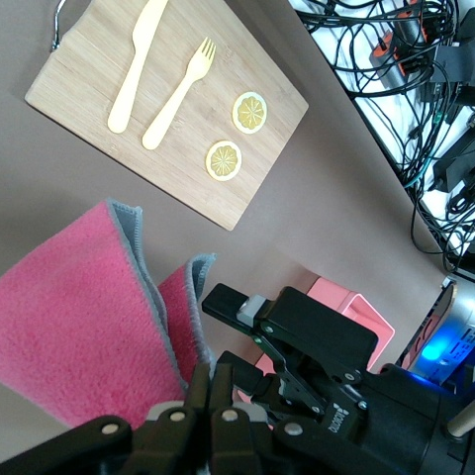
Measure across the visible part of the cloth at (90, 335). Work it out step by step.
Real size ≈ 8.4 cm
Edge pixels: (44, 409), (143, 253)
Apparent size = √((143 − 44)² + (409 − 253)²) = 185 px
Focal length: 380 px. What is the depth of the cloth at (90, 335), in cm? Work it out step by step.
Depth = focal length × real size / apparent size = 380 × 8.4 / 185 = 17.3 cm
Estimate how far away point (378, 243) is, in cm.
86.9
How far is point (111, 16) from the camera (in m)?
0.415
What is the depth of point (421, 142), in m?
0.807
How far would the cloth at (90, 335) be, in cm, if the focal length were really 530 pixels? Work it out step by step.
Depth = focal length × real size / apparent size = 530 × 8.4 / 185 = 24.1 cm
